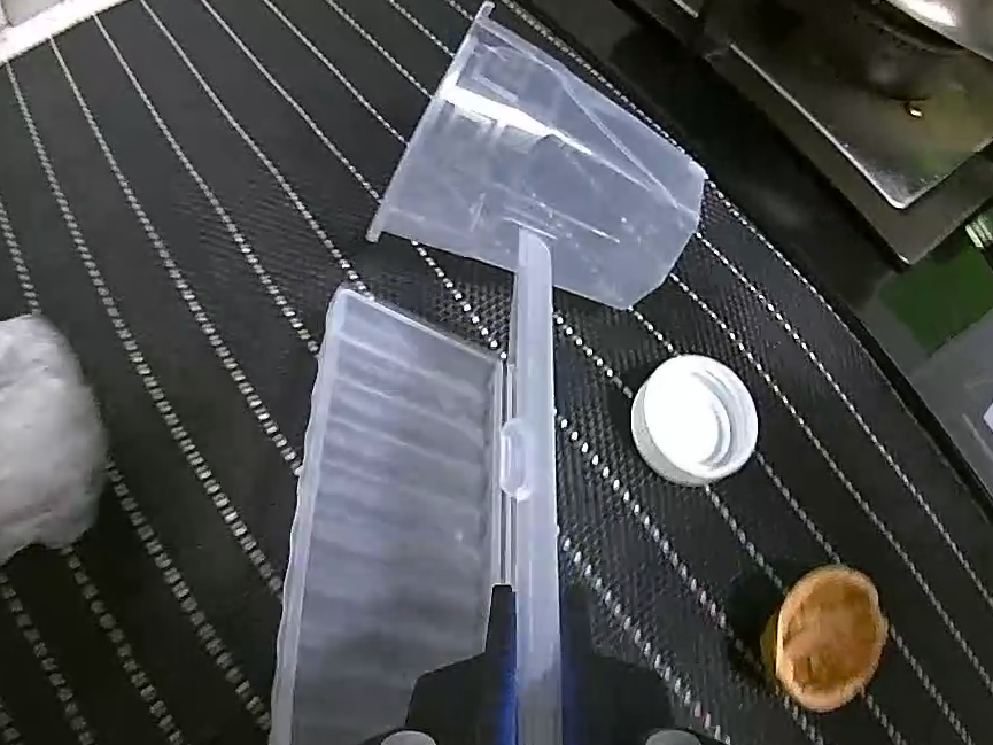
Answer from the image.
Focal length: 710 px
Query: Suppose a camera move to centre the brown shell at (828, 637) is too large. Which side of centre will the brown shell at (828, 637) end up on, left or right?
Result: left
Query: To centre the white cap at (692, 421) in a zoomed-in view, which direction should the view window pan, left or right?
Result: right
